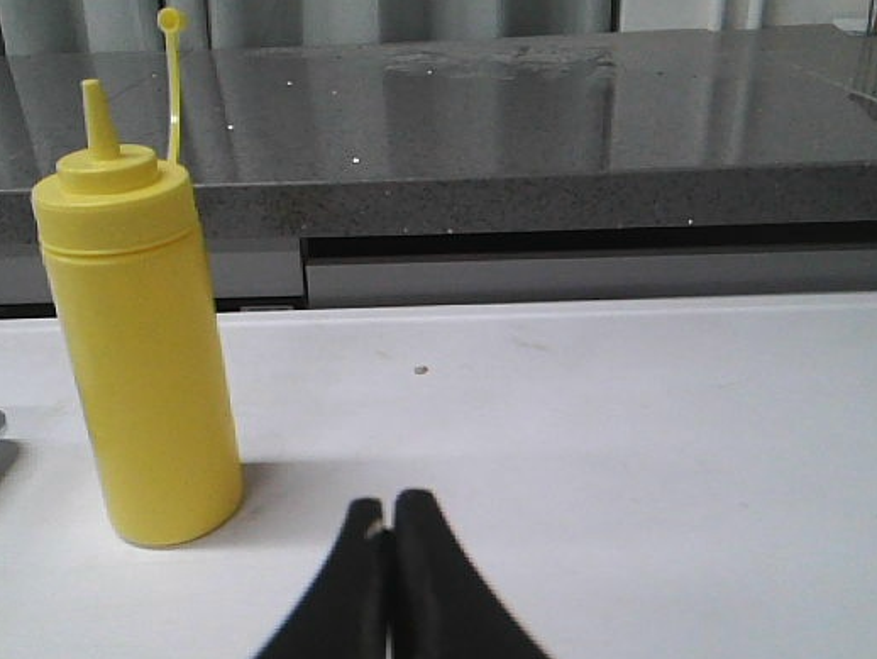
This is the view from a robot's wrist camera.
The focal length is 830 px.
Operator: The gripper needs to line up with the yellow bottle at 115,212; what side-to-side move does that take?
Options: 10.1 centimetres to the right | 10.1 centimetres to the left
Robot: 10.1 centimetres to the left
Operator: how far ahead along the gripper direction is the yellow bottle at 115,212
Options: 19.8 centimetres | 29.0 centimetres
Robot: 19.8 centimetres
